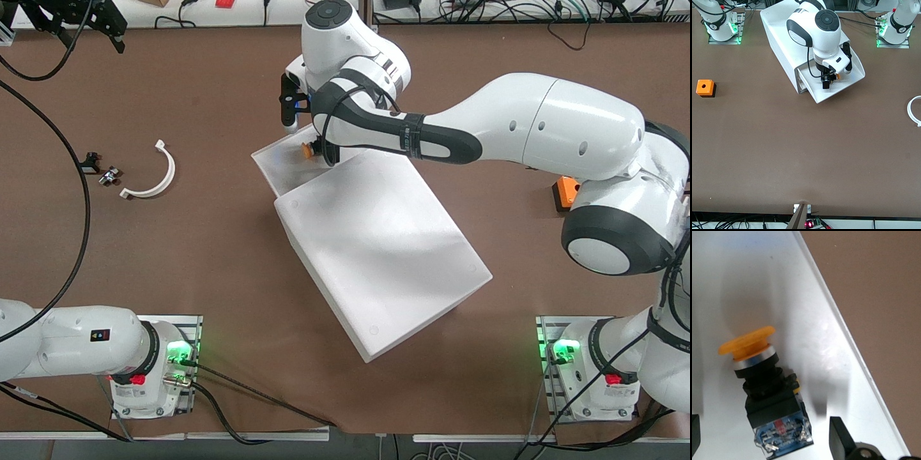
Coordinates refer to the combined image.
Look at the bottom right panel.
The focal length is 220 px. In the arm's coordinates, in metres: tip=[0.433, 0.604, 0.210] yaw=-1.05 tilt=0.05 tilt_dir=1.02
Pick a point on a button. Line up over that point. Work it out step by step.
Button: at (765, 394)
Going straight down, the gripper lands at: (766, 421)
Error right in the picture ≈ 0.001 m
Error up in the picture ≈ 0.026 m
Picture right, in the arm's axes = (cos(yaw), sin(yaw)) = (cos(-1.05), sin(-1.05)) = (0.498, -0.867)
Picture up, in the arm's axes = (-sin(yaw), cos(yaw)) = (0.867, 0.498)
Move = error right × picture right + error up × picture up = 0.001 × (0.498, -0.867) + 0.026 × (0.867, 0.498) = (0.023, 0.012) m
New position = tip + move = (0.433, 0.604) + (0.023, 0.012) = (0.456, 0.616) m
Distance to move = √(0.023² + 0.012²) = 0.026 m
Lined up already (within 0.02 m)? 0.026 ≥ 0.02, so no
